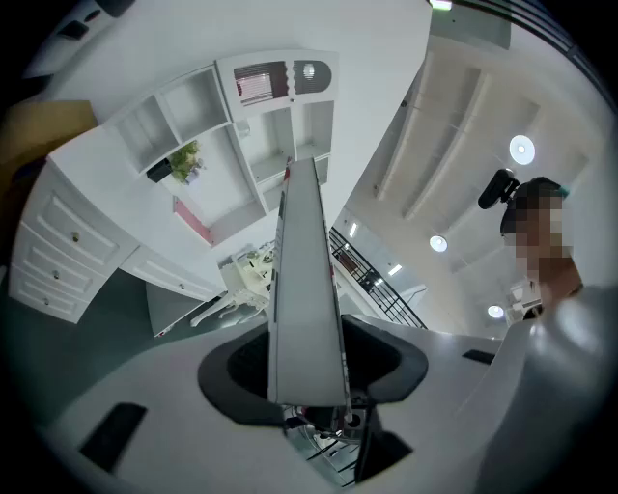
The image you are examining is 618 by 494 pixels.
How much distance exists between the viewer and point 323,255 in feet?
0.332

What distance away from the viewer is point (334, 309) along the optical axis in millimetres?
84

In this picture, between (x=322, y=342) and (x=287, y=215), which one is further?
(x=287, y=215)

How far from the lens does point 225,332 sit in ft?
0.237

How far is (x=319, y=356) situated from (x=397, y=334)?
0.149ft

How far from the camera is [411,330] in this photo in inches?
2.70

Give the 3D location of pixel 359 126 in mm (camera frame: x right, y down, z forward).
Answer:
(118, -287, 280)

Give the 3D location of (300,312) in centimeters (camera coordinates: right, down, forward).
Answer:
(-0.6, 4.0, 8.5)

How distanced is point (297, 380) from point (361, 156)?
445mm

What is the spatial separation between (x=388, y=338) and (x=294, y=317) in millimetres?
54

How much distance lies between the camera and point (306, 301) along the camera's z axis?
8.8 centimetres

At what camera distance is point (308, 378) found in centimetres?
6.3

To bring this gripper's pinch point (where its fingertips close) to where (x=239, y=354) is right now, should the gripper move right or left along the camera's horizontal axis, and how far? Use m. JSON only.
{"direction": "left", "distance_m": 0.043}

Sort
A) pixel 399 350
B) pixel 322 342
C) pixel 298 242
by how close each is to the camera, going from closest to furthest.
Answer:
pixel 399 350, pixel 322 342, pixel 298 242

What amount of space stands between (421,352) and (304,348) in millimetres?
61

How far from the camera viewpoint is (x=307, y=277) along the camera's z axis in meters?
0.096

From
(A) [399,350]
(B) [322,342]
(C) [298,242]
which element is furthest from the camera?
(C) [298,242]

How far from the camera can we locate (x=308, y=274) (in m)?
0.097

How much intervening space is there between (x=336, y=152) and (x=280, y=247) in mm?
422

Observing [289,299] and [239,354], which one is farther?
[289,299]

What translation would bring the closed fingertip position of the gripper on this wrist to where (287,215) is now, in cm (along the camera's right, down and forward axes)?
(-2.7, -7.9, 0.9)

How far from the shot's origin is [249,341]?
0.067 meters

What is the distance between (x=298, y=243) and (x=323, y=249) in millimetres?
18

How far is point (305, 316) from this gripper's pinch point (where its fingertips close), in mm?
31

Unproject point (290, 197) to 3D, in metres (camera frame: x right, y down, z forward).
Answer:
(-0.018, -0.045, 0.127)
